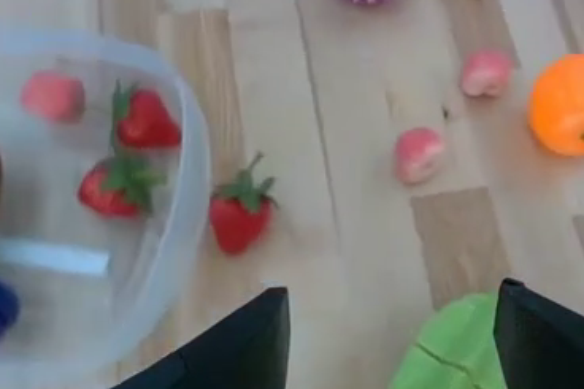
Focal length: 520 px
Input: How wide does the hand have to open to take the red strawberry at x=119, y=181? A rough figure will do.
Output: Looks like 34 millimetres.
